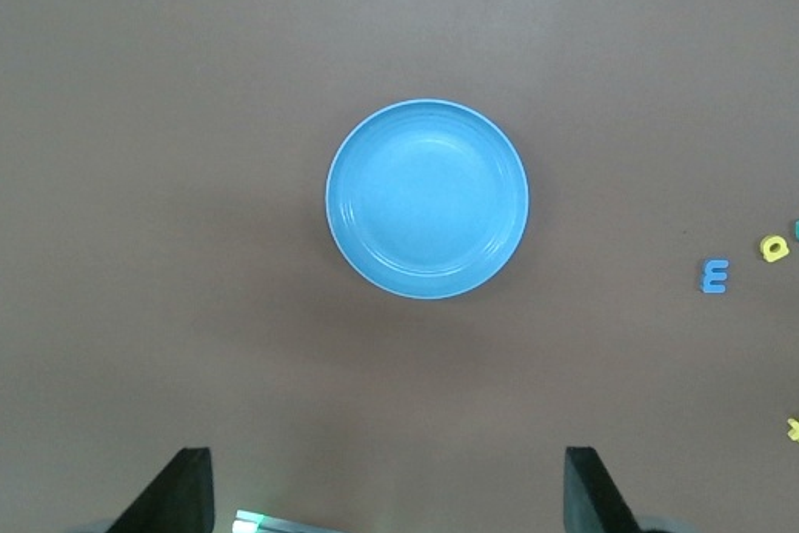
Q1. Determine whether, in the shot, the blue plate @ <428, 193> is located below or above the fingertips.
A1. above

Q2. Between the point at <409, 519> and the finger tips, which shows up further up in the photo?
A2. the finger tips

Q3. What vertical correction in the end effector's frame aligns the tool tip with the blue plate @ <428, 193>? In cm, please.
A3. up: 6.5

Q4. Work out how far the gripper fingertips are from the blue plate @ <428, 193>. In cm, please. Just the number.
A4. 44.4

